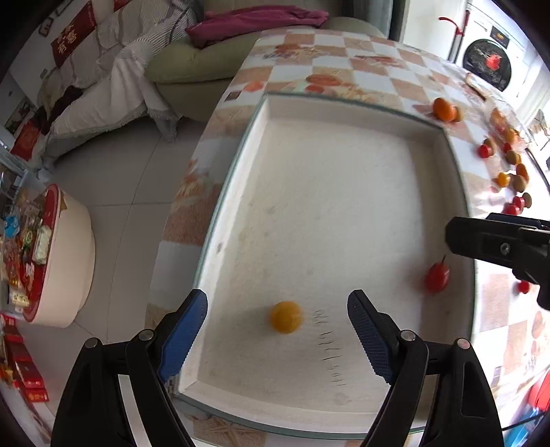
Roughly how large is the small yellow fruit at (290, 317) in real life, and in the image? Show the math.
Actual span: about 2.2 cm
Opposite edges: (269, 317), (303, 317)
Span in pixels = 303 - 269 = 34 px
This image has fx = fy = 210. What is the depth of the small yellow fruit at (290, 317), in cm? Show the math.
Distance from the camera = focal length * actual span / span in pixels = 210 * 2.2 / 34 = 13.6 cm
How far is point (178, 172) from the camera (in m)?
0.935
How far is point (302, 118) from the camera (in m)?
0.214
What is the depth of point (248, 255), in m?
0.166
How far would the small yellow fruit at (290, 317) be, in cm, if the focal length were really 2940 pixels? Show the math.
Distance from the camera = focal length * actual span / span in pixels = 2940 * 2.2 / 34 = 190.2 cm
